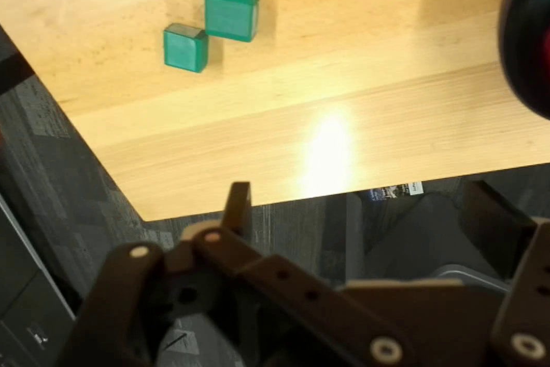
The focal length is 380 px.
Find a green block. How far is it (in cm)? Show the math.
Pixel: (184, 39)
Opposite edges: (180, 68), (190, 27)
Size in the image = √((190 - 180)² + (68 - 27)²) = 42 px
Actual size ≈ 3.7 cm
Distance = focal length · actual size / size in the image = 380 · 3.7 / 42 = 33.5 cm
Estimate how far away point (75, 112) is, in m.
0.427
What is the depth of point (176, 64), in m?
0.348
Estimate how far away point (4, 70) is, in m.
0.796
